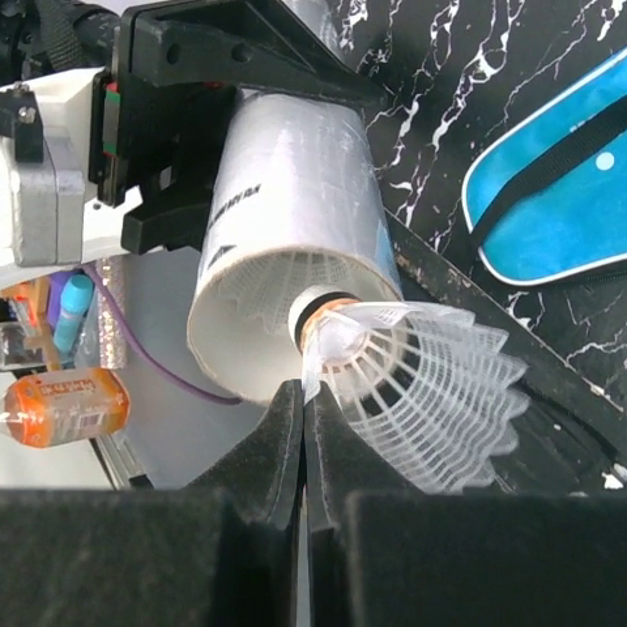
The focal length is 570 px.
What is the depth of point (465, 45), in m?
0.41
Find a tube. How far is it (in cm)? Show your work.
Location: (293, 222)
Opposite edges: (206, 235), (398, 273)
Size in pixels = sqrt((398 - 206)^2 + (273 - 235)^2) = 196 px
Physical size ≈ 6.1 cm
Depth = focal length * physical size / size in pixels = 570 * 6.1 / 196 = 17.7 cm
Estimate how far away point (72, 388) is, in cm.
78.9
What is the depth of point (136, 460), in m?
0.84
